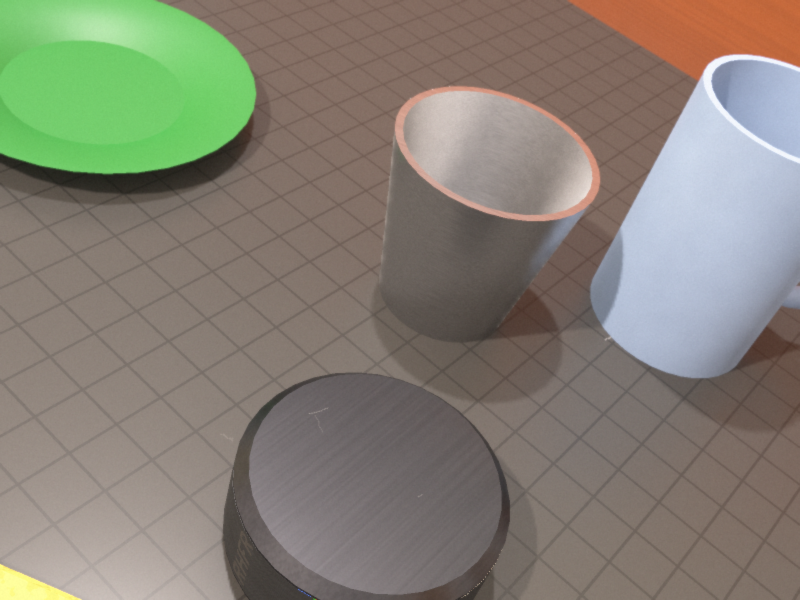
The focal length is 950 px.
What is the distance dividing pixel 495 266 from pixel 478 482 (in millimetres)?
84

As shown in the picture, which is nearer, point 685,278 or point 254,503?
point 254,503

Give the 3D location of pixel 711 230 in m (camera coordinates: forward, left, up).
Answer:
(0.351, -0.115, 0.026)

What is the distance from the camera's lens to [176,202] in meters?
0.40

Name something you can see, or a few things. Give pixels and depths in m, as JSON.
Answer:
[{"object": "plate", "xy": [116, 85], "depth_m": 0.437}]

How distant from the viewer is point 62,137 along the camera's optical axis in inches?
15.86

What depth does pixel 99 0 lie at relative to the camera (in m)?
0.47

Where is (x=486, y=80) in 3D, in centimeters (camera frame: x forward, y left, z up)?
(52.8, -4.8, 12.1)

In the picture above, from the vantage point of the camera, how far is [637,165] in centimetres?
50.4

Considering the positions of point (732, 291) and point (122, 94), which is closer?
point (732, 291)

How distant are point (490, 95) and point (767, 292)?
0.13m

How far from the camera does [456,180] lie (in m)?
0.39

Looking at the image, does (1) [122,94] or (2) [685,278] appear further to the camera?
(1) [122,94]

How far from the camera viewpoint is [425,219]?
33.4 cm

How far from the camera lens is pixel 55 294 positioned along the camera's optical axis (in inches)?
13.70

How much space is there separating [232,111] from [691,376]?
0.759ft

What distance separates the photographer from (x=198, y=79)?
1.470ft

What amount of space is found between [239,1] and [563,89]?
0.19 meters
